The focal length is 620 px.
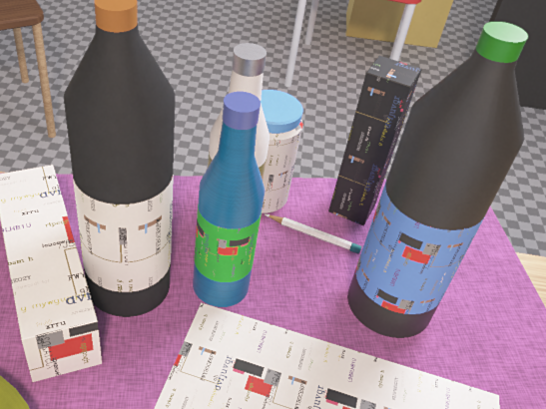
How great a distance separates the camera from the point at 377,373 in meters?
0.601

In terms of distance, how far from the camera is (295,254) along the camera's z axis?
0.701 metres

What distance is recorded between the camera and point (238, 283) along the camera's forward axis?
614mm

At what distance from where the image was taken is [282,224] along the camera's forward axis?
72.9cm

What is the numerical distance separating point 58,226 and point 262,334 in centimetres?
22.9

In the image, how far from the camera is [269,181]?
2.302 ft

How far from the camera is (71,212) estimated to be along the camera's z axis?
2.298 feet

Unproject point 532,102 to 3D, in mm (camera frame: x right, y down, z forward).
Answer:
(1038, -411, 2626)

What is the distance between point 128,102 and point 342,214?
370mm

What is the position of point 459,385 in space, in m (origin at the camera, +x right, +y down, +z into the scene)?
(0.176, 0.172, 0.605)

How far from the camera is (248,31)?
2858 millimetres

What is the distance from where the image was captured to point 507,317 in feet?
2.220

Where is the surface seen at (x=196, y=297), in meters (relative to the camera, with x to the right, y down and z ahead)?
(-0.080, 0.097, 0.636)

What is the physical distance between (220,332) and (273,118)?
0.230m

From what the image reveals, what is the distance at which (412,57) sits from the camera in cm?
285.0

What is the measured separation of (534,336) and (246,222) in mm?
332
